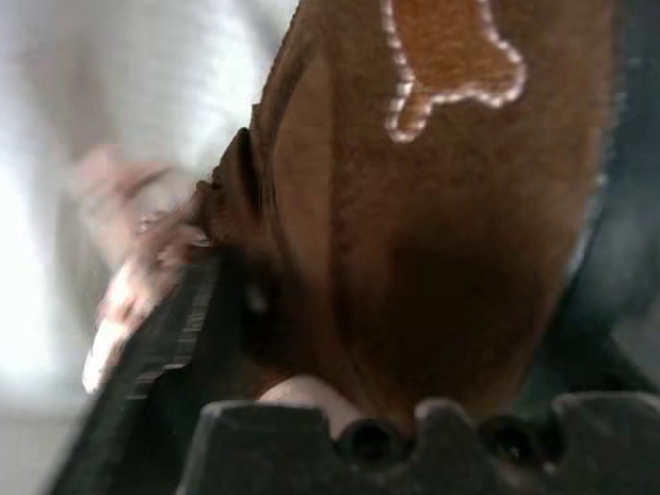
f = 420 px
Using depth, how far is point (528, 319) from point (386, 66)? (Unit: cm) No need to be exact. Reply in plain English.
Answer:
Measured point to point, point (528, 319) and point (386, 66) are 4 cm apart.
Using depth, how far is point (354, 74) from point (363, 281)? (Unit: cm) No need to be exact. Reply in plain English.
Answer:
Measured point to point, point (354, 74) and point (363, 281) are 3 cm apart.
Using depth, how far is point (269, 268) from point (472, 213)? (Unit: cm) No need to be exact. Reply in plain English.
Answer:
Measured point to point, point (269, 268) and point (472, 213) are 4 cm apart.
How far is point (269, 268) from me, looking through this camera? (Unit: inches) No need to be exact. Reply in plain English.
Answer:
The camera sees point (269, 268) at a depth of 4 in.
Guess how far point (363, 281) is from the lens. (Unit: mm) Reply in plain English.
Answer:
The distance between the lens and point (363, 281) is 73 mm.
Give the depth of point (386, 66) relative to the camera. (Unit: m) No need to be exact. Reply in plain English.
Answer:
Relative to the camera, point (386, 66) sits at a depth of 0.06 m.
